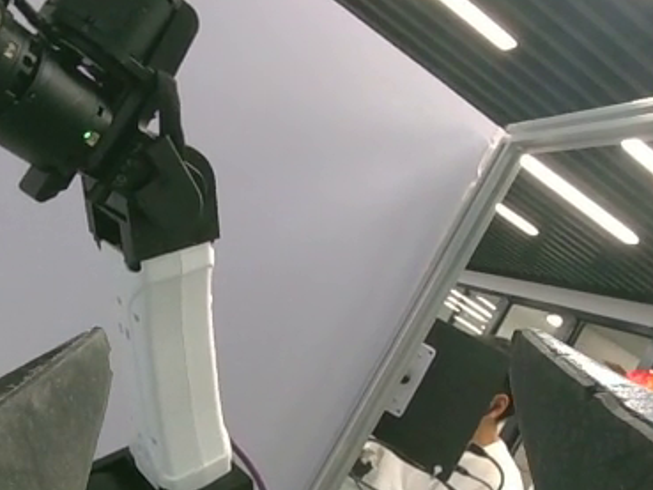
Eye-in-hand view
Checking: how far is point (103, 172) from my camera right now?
approximately 14.5 in
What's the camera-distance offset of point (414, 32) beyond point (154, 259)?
approximately 134.7 in
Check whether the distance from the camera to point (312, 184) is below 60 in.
yes
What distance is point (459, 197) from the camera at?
approximately 38.3 in
